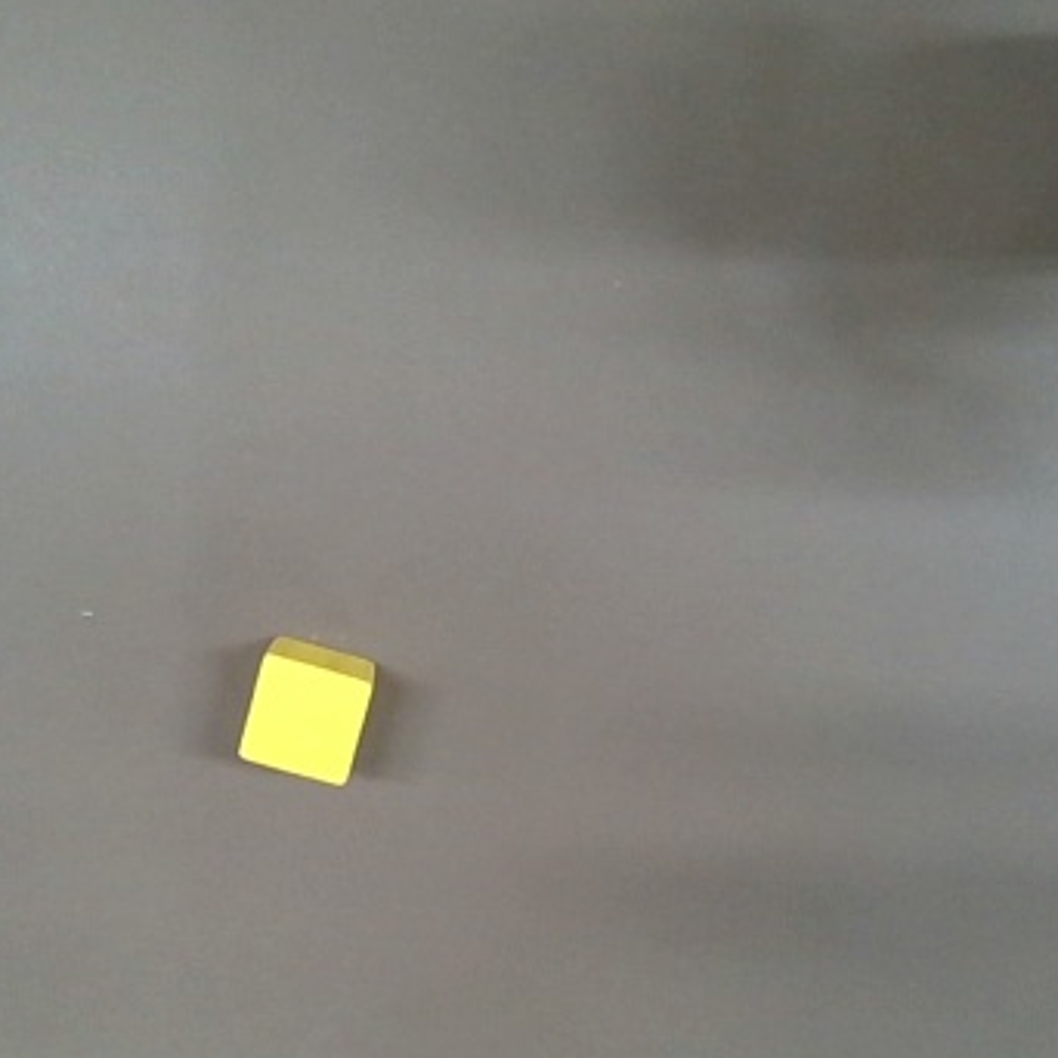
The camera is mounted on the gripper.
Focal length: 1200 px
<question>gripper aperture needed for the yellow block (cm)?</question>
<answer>Approximately 4.9cm.</answer>
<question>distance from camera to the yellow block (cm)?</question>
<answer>Approximately 52.5cm.</answer>
